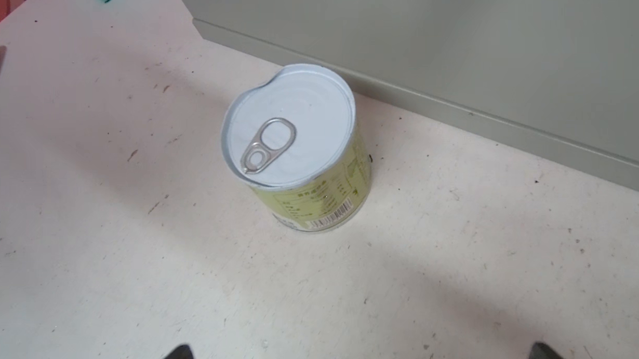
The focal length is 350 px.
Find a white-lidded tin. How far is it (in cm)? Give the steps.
Location: (293, 147)
Edge pixels: (262, 85), (346, 219)
Size in pixels = √((346 - 262)² + (219 - 85)²) = 158 px
Actual size ≈ 8.9 cm
Depth = focal length · actual size / size in pixels = 350 · 8.9 / 158 = 19.7 cm
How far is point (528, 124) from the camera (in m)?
0.202
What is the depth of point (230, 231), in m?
0.233
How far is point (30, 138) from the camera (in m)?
0.316
